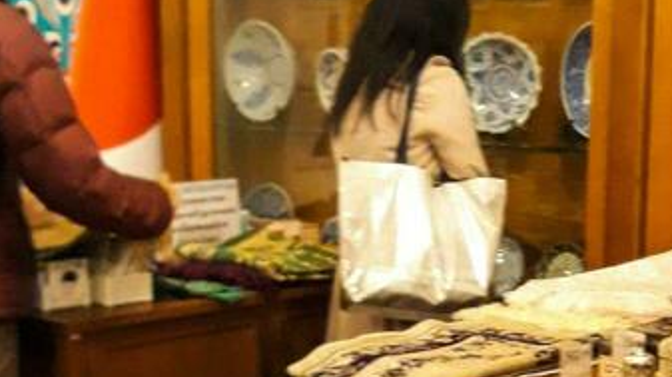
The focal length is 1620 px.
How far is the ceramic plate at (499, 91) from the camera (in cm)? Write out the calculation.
Opposite edges: (502, 32), (502, 137)
Physical size ≈ 24.4 cm
Size in the image = 137 - 32 = 105 px
Depth = focal length * physical size / size in the image = 1620 * 24.4 / 105 = 376.5 cm
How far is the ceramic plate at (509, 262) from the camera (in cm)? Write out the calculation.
Opposite edges: (507, 234), (501, 298)
Physical size ≈ 15.1 cm
Size in the image = sqrt((507 - 501)^2 + (298 - 234)^2) = 64 px
Depth = focal length * physical size / size in the image = 1620 * 15.1 / 64 = 382.2 cm
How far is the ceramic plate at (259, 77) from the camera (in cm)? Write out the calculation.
Opposite edges: (259, 19), (259, 124)
Physical size ≈ 27.6 cm
Size in the image = 124 - 19 = 105 px
Depth = focal length * physical size / size in the image = 1620 * 27.6 / 105 = 425.8 cm
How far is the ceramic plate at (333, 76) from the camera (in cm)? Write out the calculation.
Opposite edges: (343, 49), (323, 113)
Physical size ≈ 17.0 cm
Size in the image = sqrt((343 - 323)^2 + (113 - 49)^2) = 67 px
Depth = focal length * physical size / size in the image = 1620 * 17.0 / 67 = 411.0 cm
